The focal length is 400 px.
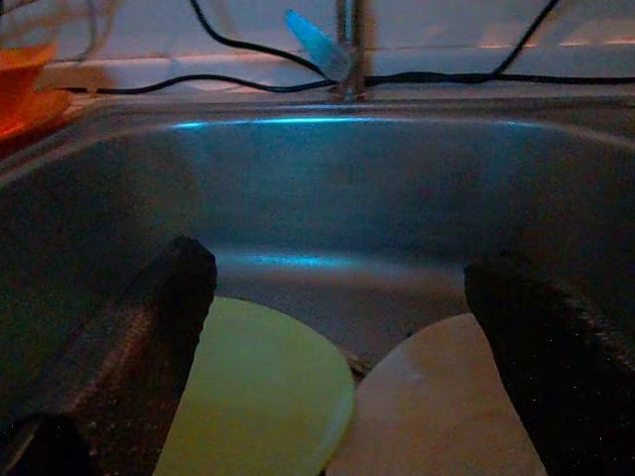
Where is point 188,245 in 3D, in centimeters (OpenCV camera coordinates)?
(-3.2, 0.4, 9.6)

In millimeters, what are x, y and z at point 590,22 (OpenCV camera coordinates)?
(258, -199, 381)

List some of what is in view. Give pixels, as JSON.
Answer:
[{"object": "pale beige plate", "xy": [437, 407]}, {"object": "green plate", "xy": [259, 398]}]

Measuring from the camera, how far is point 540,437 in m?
0.075

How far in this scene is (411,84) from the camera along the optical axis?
16.61 inches

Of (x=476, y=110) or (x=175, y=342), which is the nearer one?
(x=175, y=342)

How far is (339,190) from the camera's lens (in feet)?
1.304

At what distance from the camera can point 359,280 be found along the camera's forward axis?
1.409ft

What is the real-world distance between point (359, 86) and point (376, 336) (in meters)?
0.244

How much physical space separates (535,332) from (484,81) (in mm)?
396

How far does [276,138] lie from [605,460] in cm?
35.3

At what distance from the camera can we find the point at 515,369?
0.271 ft

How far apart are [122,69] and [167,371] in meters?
0.484

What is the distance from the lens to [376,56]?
42.1 centimetres

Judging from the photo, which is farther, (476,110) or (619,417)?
(476,110)

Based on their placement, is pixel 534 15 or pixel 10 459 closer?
pixel 10 459

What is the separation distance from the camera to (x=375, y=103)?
1.244 feet

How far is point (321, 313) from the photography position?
0.404 m
